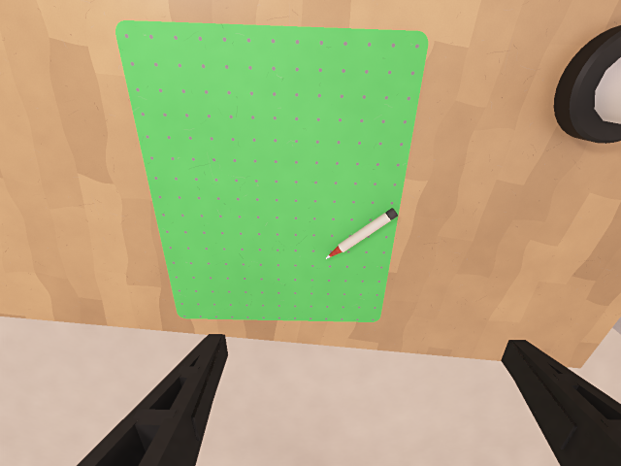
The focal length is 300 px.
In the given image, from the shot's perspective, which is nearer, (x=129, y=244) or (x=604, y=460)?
(x=604, y=460)

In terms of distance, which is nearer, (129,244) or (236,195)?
(236,195)

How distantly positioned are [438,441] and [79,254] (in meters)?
2.536

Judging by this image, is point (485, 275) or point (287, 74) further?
point (485, 275)

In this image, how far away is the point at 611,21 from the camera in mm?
242

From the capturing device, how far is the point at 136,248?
1.095ft

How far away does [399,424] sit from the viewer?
201.7 cm

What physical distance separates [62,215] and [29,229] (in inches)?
1.75

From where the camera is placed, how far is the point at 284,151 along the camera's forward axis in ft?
0.938

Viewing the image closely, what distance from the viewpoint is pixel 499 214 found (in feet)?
1.040

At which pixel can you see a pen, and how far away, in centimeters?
[364,232], 31.4 centimeters

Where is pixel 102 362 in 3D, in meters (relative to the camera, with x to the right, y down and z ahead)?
(-1.190, 0.741, 1.738)

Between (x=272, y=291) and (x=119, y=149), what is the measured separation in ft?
0.699

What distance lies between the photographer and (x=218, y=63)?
0.829 feet

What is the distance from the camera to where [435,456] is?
2.193 meters

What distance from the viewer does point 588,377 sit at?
1.811 metres

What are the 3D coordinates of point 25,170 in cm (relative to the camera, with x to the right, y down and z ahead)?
(-27.5, -6.1, 29.4)

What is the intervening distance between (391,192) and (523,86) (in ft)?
0.461
